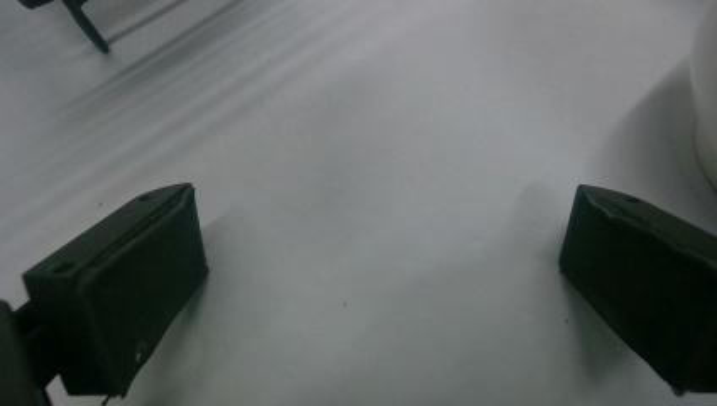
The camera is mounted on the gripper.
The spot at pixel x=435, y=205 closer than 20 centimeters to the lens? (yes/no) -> yes
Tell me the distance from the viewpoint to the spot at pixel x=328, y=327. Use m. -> 0.093 meters
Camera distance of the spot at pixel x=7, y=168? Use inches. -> 4.2 inches
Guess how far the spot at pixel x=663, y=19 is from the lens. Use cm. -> 13.3 centimeters
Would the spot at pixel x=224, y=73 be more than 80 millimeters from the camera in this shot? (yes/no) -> yes
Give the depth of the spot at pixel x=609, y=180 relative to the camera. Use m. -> 0.110 meters
